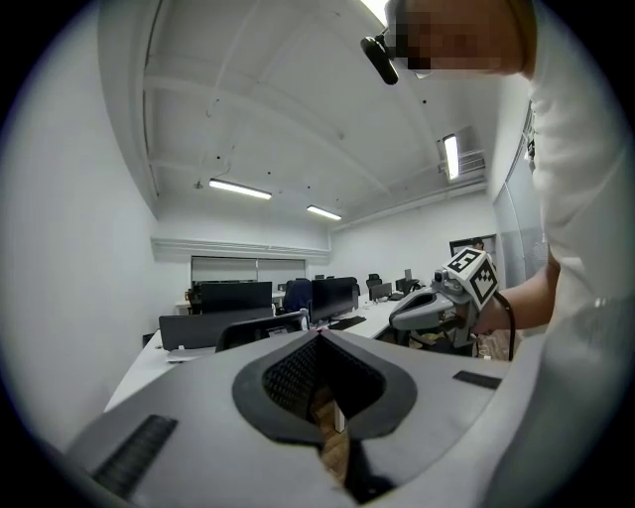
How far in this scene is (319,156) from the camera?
10.344 ft

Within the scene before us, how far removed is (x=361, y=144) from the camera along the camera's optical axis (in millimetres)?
2797

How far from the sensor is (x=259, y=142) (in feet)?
8.508

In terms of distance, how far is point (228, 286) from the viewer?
3.905ft

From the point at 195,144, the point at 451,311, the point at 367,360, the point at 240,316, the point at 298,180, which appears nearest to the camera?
the point at 367,360

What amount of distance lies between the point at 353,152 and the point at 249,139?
7.554 feet

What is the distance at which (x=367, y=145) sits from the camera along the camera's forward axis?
111.00 inches

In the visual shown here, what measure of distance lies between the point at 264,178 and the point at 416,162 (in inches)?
162.08

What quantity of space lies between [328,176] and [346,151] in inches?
38.44

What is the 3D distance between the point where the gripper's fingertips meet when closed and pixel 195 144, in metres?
4.106

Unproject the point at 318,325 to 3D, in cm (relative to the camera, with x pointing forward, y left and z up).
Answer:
(153.4, -1.2, -77.9)

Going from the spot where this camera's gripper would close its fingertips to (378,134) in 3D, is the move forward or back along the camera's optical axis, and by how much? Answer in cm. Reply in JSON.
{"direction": "forward", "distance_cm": 241.3}

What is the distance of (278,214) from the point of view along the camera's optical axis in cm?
542.1

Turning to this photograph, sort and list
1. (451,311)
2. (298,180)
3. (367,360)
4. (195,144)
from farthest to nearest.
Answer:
1. (298,180)
2. (195,144)
3. (451,311)
4. (367,360)

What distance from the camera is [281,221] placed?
5.468 meters

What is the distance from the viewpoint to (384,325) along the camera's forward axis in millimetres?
1346

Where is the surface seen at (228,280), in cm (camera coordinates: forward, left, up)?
(446.6, 293.1, -85.3)

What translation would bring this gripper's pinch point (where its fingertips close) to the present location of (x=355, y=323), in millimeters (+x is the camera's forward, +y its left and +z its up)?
(1384, -396, -693)

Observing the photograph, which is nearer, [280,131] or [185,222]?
[280,131]

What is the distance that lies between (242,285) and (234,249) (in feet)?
12.346

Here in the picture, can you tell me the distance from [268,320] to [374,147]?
3.869 metres

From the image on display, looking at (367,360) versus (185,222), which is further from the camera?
(185,222)

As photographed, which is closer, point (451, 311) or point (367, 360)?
point (367, 360)

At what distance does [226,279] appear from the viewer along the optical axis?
4.431m

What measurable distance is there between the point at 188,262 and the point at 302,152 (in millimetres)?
4395

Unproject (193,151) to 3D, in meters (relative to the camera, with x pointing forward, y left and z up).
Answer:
(2.355, 2.748, 2.294)

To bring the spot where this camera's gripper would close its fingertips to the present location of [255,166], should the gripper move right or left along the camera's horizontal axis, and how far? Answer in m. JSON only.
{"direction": "left", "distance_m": 1.548}
